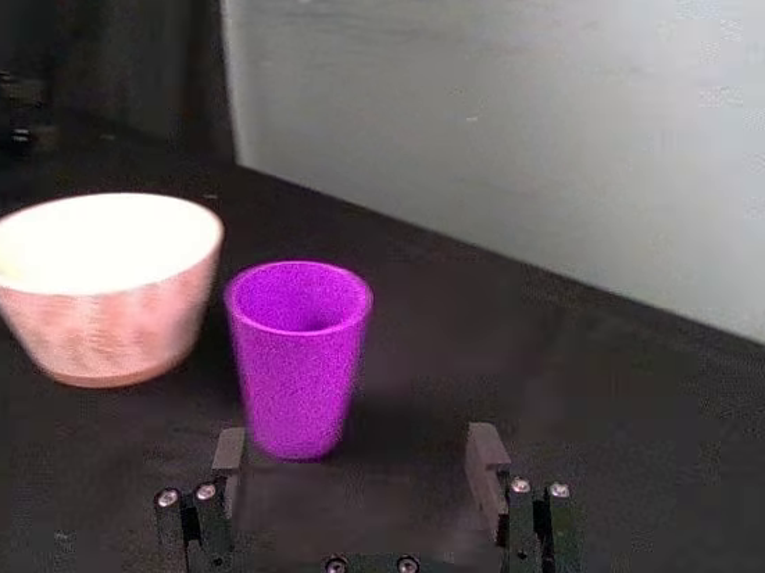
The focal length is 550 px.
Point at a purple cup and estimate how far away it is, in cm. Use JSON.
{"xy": [297, 314], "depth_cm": 29.5}
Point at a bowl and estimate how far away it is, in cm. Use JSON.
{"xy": [93, 293], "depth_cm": 25.5}
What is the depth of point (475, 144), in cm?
78.5
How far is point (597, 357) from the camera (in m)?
0.357
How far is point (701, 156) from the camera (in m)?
0.614
